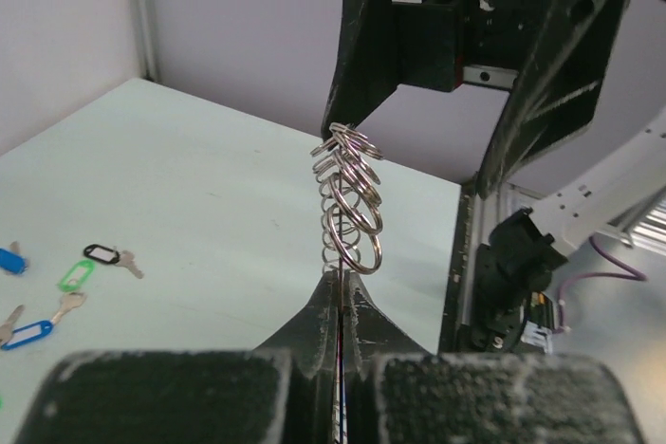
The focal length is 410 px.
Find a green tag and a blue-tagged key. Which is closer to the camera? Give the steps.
Green tag: at (82, 269), depth ≈ 50.7 cm
Blue-tagged key: at (34, 331), depth ≈ 44.1 cm
Depths: 44.1 < 50.7
Answer: blue-tagged key
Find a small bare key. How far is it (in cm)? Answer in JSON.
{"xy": [70, 301], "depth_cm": 47.6}
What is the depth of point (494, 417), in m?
0.031
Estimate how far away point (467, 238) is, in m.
0.695
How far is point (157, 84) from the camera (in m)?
0.828
